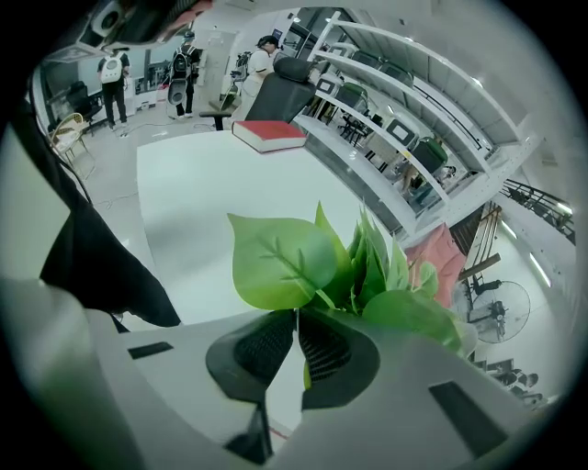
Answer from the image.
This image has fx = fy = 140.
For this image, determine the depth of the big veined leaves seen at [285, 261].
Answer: The camera is 3.8 inches from the big veined leaves seen at [285, 261].
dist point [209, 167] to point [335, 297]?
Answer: 15.7 inches
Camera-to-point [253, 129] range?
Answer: I'd say 15.7 inches.
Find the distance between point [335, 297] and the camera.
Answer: 4.3 inches from the camera.
